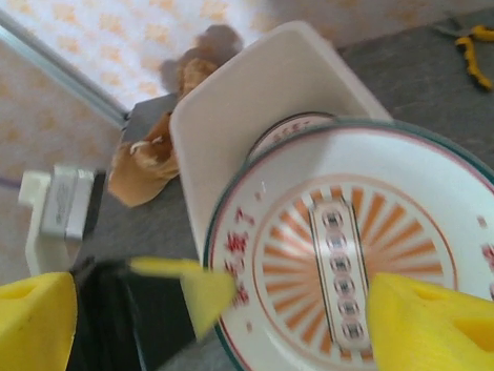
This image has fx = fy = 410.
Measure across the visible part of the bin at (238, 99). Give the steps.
Real span: about 23.2 cm
Edge pixels: (182, 182), (345, 63)
Span in pixels = sqrt((345 - 182)^2 + (182 - 63)^2) = 202 px
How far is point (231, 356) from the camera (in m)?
0.25
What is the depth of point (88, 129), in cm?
100.6
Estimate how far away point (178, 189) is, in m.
0.77
